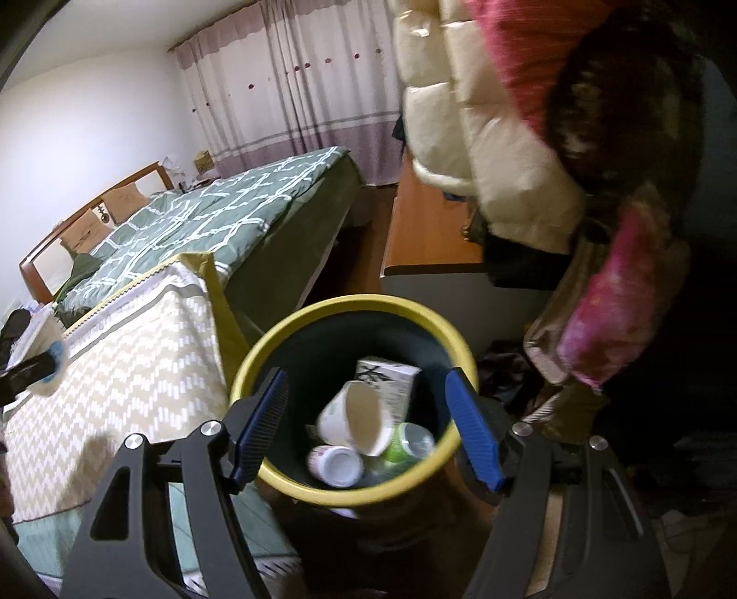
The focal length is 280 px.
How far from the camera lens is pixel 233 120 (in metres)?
2.458

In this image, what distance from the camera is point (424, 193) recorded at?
0.912 metres

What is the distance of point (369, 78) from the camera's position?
207.6 centimetres

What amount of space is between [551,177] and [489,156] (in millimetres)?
55

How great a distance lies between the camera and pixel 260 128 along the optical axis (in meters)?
2.516

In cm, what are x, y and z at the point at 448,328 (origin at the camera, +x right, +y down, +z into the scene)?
(8.3, 2.7, 27.4)

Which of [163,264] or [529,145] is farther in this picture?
[163,264]

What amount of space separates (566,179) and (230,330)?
0.610 metres

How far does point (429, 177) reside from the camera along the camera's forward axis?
32.2 cm

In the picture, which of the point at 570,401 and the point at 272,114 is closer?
the point at 570,401

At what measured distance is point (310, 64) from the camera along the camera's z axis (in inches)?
79.71

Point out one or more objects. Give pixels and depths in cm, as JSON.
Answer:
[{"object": "yellow-rimmed bin", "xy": [349, 406], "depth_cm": 28.5}]

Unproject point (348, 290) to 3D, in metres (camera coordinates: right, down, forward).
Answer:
(-0.090, -0.060, 1.566)

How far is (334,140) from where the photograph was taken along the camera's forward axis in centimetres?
253.2

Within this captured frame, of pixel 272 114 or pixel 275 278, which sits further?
pixel 272 114

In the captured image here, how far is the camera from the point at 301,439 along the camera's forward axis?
0.330 m

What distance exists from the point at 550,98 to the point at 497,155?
81 millimetres

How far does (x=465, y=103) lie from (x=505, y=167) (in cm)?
6.8
